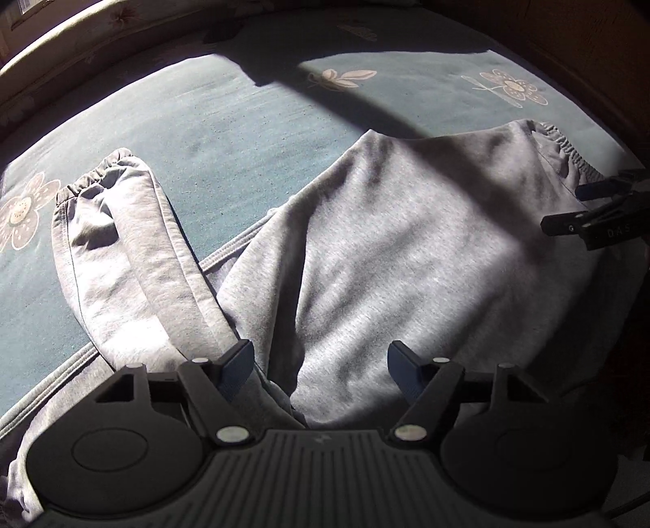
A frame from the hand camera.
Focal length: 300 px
- From this vantage point, how far off is the teal floral bedspread near column 227, row 135? (Unit: centimeters) Number only.
= 33.0
- What is the Euclidean distance between point column 535, row 157 and the sweatpants near column 406, row 251? (Unit: centimeters) Number only.
= 27.3
- Roughly how far is the teal floral bedspread near column 227, row 135 from point column 128, row 409 in the actual scene? (Unit: centimeters) Number only.
= 34.4
